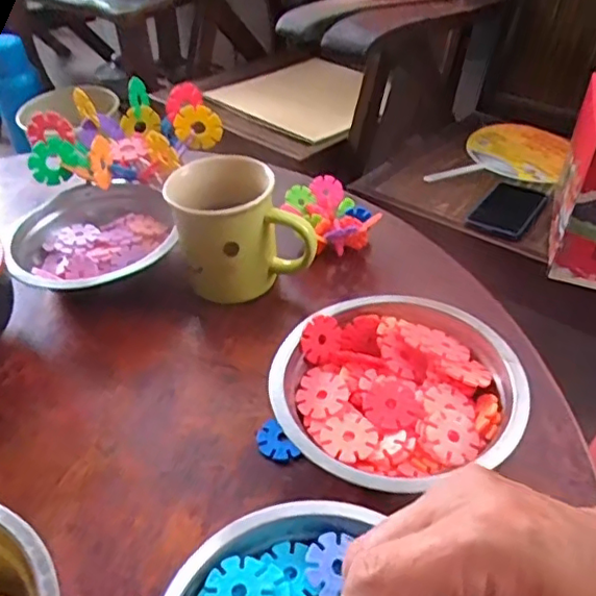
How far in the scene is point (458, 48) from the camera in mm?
1053

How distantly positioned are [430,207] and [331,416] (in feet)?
1.960

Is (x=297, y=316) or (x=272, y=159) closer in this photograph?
(x=297, y=316)

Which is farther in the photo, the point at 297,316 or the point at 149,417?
the point at 297,316

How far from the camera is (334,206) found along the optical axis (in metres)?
0.528

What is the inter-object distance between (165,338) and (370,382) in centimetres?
16.3

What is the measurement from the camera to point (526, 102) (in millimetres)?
1127

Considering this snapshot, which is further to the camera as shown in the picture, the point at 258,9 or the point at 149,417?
the point at 258,9

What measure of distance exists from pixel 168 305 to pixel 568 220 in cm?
47.8

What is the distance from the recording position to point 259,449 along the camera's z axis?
386 mm

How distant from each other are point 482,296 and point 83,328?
30.3 centimetres

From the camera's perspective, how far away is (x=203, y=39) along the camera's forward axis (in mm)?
1252

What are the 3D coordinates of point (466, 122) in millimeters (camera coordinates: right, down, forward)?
(307, -320, 1140)

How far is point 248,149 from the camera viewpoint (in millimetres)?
1072

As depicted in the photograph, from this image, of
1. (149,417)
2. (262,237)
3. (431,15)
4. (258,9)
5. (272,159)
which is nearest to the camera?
(149,417)

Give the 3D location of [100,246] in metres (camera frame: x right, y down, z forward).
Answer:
(-0.159, -0.042, 0.504)

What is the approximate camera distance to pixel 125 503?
363mm

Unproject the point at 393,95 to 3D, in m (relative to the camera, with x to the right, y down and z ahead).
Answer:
(0.159, -0.339, 1.047)

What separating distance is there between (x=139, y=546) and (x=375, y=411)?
0.151 m

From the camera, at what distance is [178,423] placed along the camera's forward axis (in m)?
0.403

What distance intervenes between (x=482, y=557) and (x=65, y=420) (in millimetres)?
306

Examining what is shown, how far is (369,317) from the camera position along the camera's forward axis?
41.6 cm

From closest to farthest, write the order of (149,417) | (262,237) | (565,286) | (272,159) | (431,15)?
(149,417) < (262,237) < (565,286) < (431,15) < (272,159)
